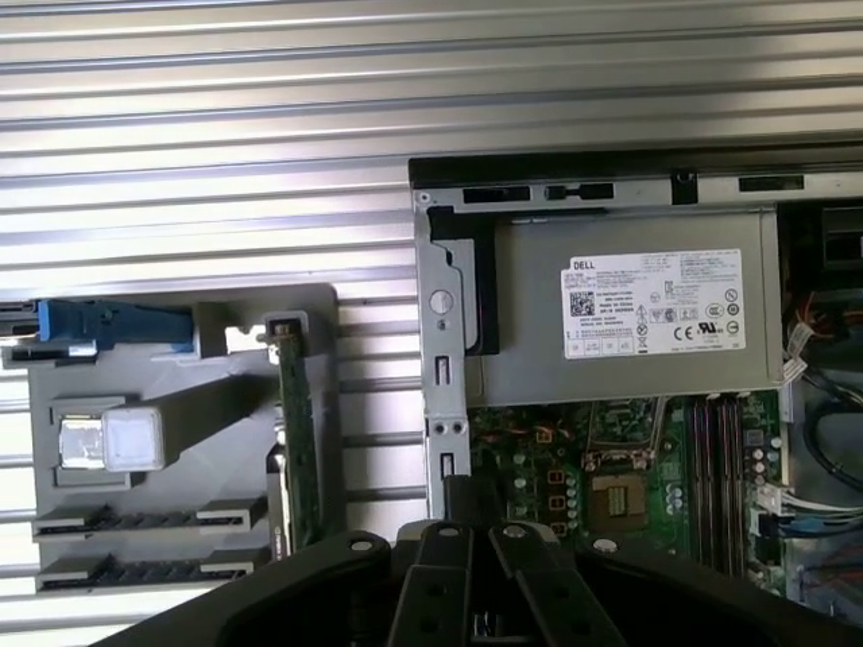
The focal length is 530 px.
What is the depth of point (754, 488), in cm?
37.0
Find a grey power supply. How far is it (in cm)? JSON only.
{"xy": [634, 309], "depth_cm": 22.4}
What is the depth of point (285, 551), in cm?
31.5
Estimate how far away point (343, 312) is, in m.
0.378
